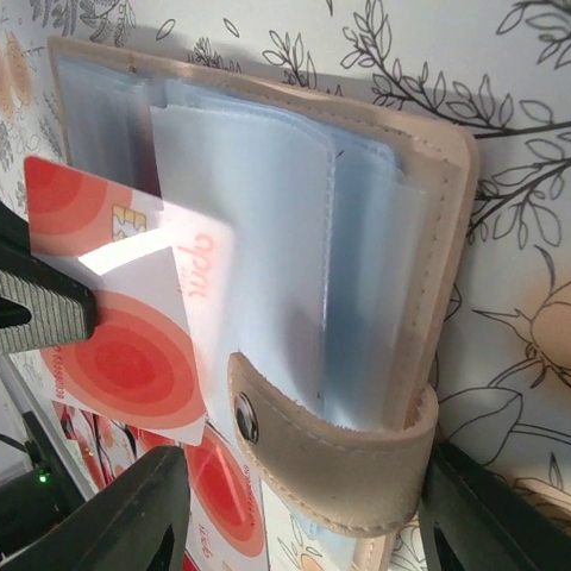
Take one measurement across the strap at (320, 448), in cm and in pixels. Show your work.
Physical size ≈ 3.6 cm
Endpoints: (235, 433), (425, 467)
Size in pixels = √((425 − 235)² + (467 − 433)²) = 193 px
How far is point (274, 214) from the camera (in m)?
0.096
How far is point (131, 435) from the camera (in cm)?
26.1
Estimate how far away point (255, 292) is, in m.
0.110
